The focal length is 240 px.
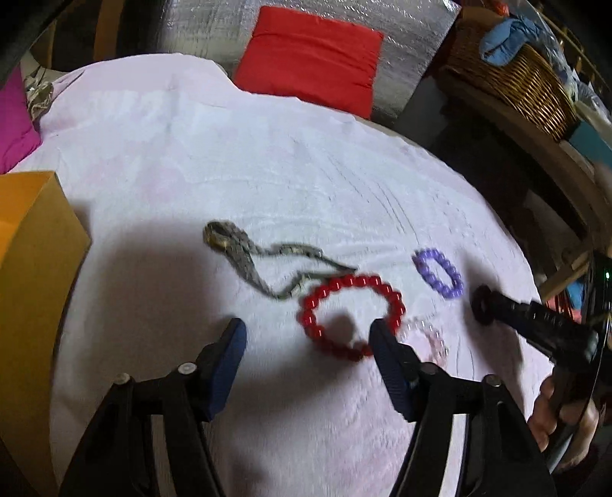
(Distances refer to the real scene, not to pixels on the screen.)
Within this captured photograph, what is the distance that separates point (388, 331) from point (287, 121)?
1.043 ft

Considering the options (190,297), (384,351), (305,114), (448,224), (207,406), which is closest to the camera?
(207,406)

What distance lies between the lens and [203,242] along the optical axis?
0.463 ft

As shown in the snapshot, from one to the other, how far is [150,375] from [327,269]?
0.412 feet

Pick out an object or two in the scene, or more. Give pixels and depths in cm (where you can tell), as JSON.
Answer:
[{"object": "pale pink bead bracelet", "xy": [430, 335]}, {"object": "silver foil sheet", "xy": [401, 49]}, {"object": "purple bead bracelet", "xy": [440, 272]}, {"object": "red bead bracelet", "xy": [350, 315]}, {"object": "wicker basket", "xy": [512, 80]}, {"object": "white fluffy cloth", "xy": [230, 161], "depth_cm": 20.2}]

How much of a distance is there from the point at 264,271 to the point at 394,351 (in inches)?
3.47

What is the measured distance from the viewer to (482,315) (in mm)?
186

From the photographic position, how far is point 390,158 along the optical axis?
321mm

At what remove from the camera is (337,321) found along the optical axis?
0.448 ft

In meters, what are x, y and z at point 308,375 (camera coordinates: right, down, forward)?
(0.002, 0.060, 0.115)

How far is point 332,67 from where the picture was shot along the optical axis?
1.577 ft

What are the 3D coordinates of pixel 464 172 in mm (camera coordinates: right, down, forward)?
(650, -370, 751)

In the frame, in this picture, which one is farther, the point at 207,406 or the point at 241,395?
the point at 241,395

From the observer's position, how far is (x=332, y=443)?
0.314 feet

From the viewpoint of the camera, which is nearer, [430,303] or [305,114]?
[430,303]

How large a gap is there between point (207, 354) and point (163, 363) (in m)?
0.038

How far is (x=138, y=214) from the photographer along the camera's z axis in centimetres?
13.8

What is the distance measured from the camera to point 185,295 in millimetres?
119
